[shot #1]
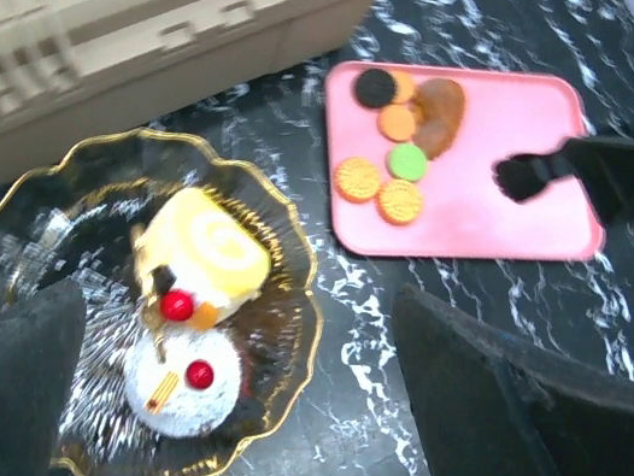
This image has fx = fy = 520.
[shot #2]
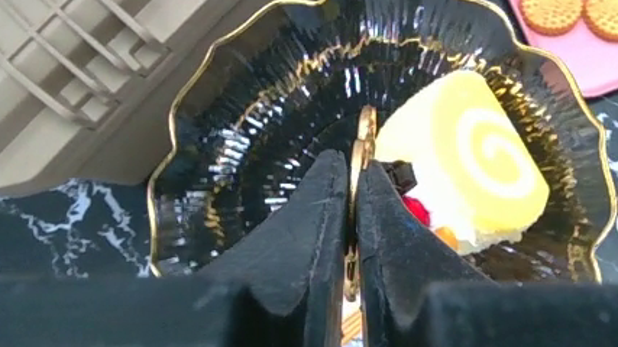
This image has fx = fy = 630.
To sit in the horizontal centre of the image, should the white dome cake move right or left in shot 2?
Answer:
Left.
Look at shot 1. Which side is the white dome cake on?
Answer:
Left.
